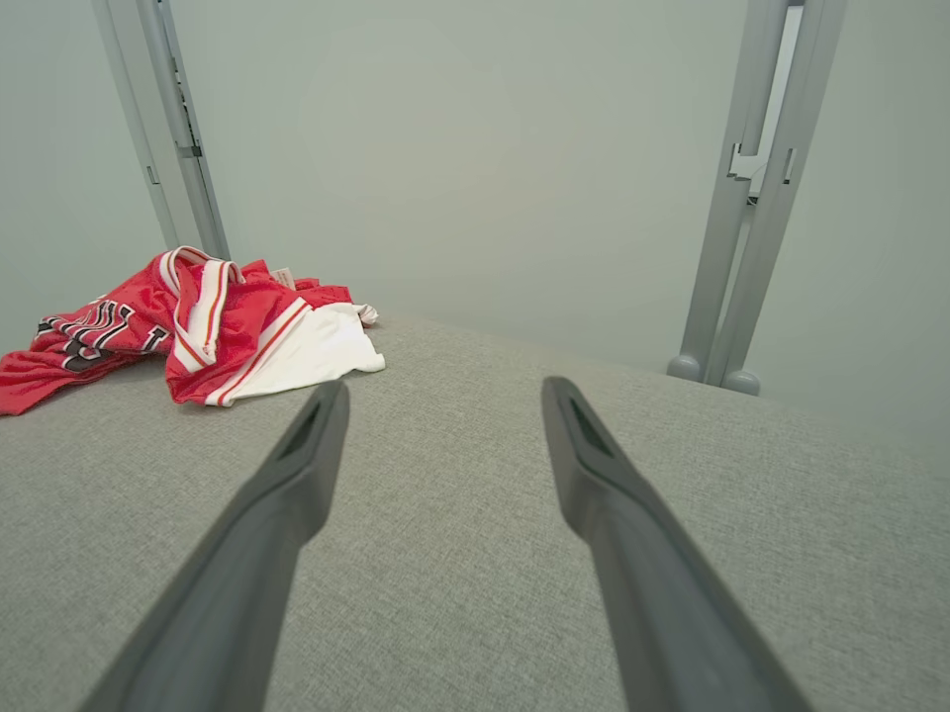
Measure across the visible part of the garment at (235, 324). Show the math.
Physical size ≈ 28.7 cm
Edges: (36, 334), (373, 318)
Size in pixels = √((373 − 36)² + (334 − 318)²) = 337 px
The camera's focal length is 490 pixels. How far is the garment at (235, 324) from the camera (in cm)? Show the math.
Depth = focal length × physical size ÷ size in pixels = 490 × 28.7 ÷ 337 = 41.7 cm
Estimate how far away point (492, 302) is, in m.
0.789
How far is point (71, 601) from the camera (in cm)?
22.7
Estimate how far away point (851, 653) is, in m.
0.177
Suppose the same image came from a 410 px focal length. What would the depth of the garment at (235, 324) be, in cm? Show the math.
Depth = focal length × physical size ÷ size in pixels = 410 × 28.7 ÷ 337 = 34.9 cm
